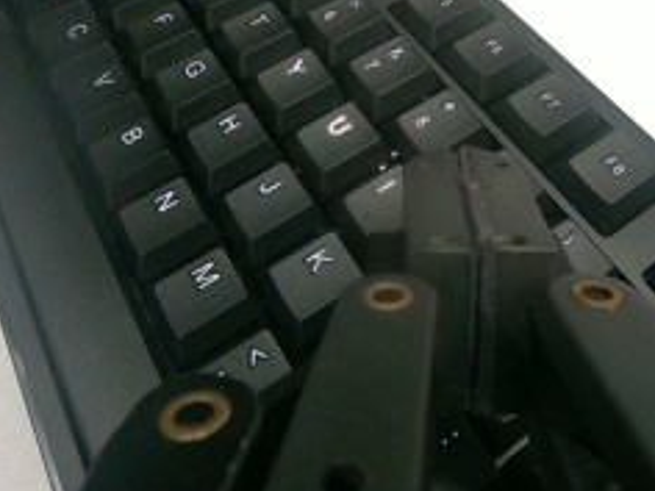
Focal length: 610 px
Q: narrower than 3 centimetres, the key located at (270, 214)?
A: Yes
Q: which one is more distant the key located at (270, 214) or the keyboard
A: The keyboard, it's more distant.
